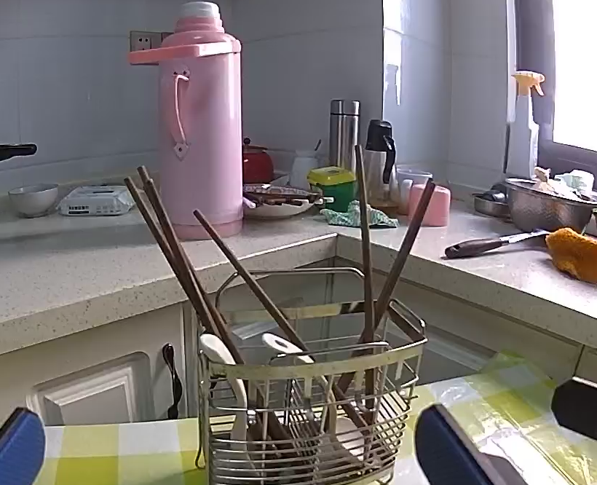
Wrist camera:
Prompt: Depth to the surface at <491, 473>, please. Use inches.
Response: 3.0 in

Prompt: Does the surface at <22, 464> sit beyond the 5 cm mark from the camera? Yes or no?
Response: Yes

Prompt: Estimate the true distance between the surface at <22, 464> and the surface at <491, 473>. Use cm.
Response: 10.0 cm

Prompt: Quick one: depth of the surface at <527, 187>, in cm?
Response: 84.4 cm

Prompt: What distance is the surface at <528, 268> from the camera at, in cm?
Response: 62.8 cm

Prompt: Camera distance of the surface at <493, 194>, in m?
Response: 1.001 m

